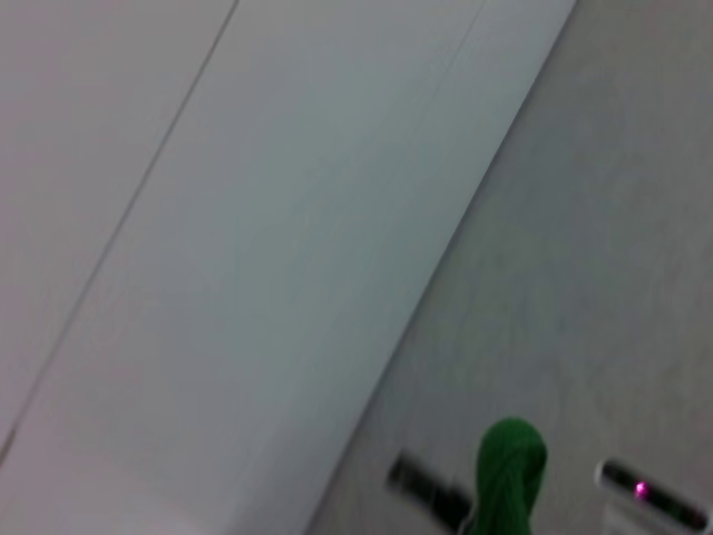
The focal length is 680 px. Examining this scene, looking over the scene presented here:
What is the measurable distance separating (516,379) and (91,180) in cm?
49.9

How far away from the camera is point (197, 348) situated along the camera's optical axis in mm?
437

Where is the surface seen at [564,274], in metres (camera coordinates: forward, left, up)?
(0.720, -0.227, -0.005)

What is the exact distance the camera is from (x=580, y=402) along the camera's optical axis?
26.82 inches

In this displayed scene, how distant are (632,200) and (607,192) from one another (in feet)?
0.085

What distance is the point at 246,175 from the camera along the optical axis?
1.401ft

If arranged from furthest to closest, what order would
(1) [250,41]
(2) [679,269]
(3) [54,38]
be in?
(2) [679,269] > (1) [250,41] > (3) [54,38]

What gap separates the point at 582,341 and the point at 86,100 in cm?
54.3

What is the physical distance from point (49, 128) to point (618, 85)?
64.0 centimetres

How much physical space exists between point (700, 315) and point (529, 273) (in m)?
0.167

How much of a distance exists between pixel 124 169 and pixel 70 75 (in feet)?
0.180

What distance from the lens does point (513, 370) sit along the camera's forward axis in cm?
70.7

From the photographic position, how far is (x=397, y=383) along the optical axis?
0.731 metres

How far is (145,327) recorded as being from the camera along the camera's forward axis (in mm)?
391

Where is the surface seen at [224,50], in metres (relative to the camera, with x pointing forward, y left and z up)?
(0.379, 0.069, 0.122)

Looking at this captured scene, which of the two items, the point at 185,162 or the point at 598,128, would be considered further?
the point at 598,128

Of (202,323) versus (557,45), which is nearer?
(202,323)

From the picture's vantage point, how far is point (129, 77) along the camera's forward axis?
1.099 feet

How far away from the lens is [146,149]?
357mm

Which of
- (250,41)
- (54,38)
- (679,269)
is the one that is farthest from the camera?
(679,269)

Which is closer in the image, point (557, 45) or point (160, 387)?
point (160, 387)

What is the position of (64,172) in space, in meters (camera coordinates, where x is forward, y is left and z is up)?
(0.324, 0.135, 0.047)

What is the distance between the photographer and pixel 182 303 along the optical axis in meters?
0.410
